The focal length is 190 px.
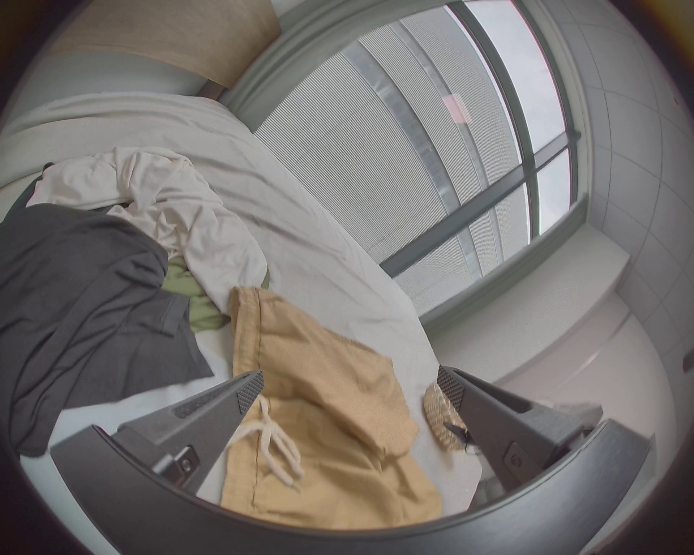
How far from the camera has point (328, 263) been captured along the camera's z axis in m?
0.578

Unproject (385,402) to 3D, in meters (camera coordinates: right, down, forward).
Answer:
(0.091, 0.286, 0.375)

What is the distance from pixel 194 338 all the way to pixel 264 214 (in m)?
0.352

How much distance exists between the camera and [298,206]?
66.7cm

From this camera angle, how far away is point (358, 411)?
222 mm

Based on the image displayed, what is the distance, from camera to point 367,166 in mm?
1043

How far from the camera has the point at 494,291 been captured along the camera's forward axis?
162.5cm

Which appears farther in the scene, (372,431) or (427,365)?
(427,365)

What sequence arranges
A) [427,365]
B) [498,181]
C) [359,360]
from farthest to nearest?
[498,181], [427,365], [359,360]

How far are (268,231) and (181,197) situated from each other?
0.229 m

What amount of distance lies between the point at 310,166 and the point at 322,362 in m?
1.094

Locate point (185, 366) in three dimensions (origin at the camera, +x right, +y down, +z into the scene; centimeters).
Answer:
(-14.2, 7.9, 12.3)

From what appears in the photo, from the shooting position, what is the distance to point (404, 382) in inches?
20.37

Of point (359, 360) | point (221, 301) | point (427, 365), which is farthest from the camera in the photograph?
point (427, 365)

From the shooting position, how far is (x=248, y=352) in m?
0.182

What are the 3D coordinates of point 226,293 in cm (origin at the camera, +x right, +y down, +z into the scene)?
(-15.3, 2.1, 21.3)

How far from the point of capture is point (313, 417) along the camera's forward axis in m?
0.193

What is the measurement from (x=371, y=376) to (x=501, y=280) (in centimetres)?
191.6

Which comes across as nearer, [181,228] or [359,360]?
[181,228]

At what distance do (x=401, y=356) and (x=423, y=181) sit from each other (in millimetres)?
1125

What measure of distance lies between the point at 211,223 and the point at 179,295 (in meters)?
0.109

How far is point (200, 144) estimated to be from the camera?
329mm

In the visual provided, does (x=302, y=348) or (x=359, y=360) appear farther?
(x=359, y=360)
